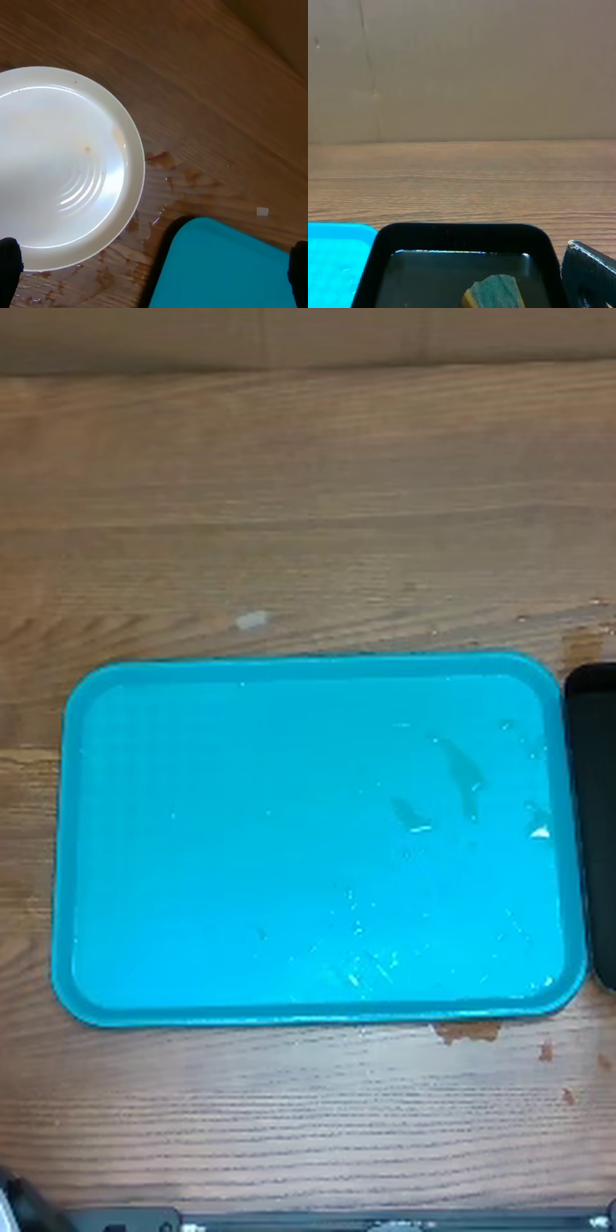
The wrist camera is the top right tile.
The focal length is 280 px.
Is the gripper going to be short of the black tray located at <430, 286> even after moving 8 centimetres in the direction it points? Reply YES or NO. YES
